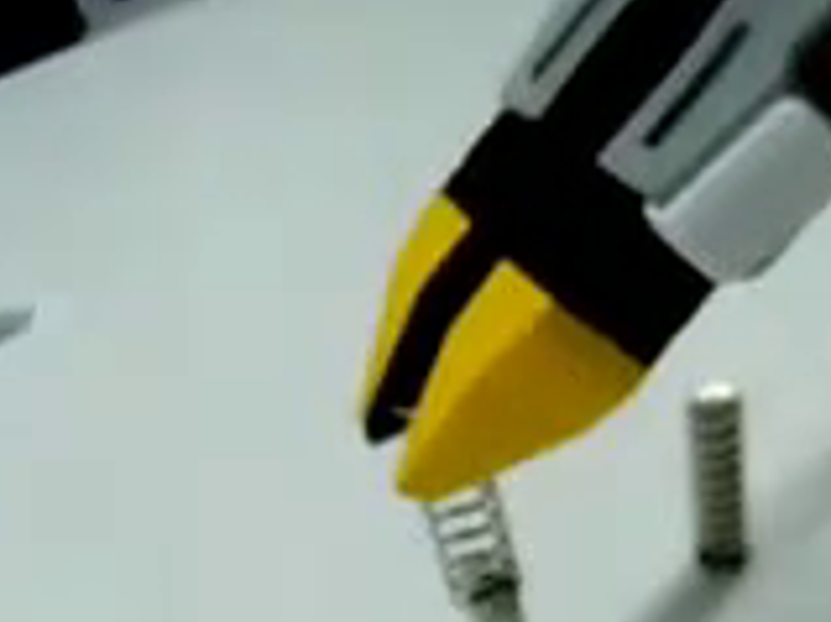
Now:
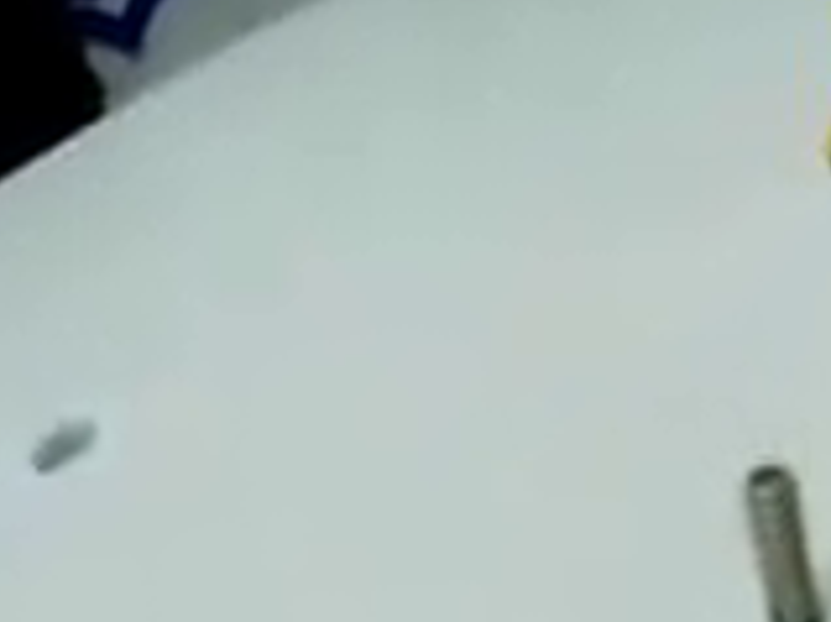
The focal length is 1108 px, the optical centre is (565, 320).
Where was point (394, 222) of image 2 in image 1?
[363, 159]
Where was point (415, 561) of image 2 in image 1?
[341, 463]
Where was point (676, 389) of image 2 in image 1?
hidden
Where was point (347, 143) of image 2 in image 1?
[326, 86]
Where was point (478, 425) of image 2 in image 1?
hidden
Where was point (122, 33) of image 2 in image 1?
out of view
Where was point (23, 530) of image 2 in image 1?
out of view
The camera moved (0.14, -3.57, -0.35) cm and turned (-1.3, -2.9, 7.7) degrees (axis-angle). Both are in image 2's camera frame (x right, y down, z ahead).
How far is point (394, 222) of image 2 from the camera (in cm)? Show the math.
Same point in image 1: (363, 159)
Lens distortion: small
Without the rotation = (363, 159) rotated by (1.3, 2.9, -7.7) degrees = (398, 159)
Parallax in y = 159 - 222 = -63 px
Pixels from centre = 159 - 320 = -161 px
Depth = (focal length · move down - pixels from centre · move ahead) / parallax = (1108 · (-3.57) - (-161) · (-0.35)) / (-63) = (-3955.56 - 56.35) / (-63) = -4011.91 / (-63) = 63.7 cm
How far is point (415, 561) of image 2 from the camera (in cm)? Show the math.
Same point in image 1: (341, 463)
Lens distortion: small
Without the rotation = (341, 463) rotated by (1.3, 2.9, -7.7) degrees = (418, 461)
Parallax in y = 461 - 561 = -100 px
Pixels from centre = 461 - 320 = 141 px
Depth = (focal length · move down - pixels from centre · move ahead) / parallax = (1108 · (-3.57) - 141 · (-0.35)) / (-100) = (-3955.56 - (-49.35)) / (-100) = -3906.21 / (-100) = 39.1 cm
